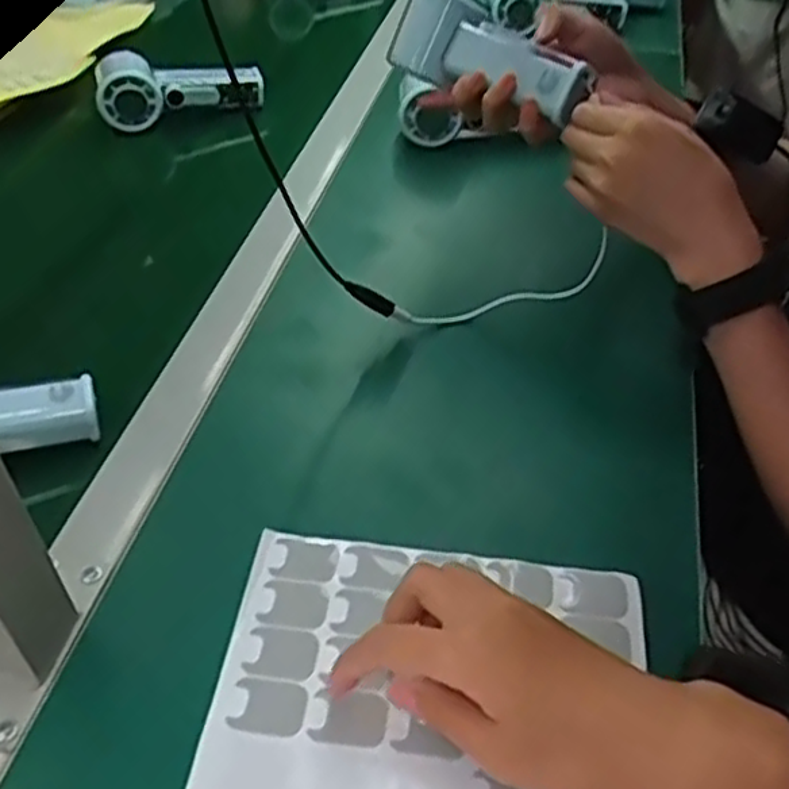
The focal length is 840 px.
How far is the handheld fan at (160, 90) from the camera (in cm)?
79.6
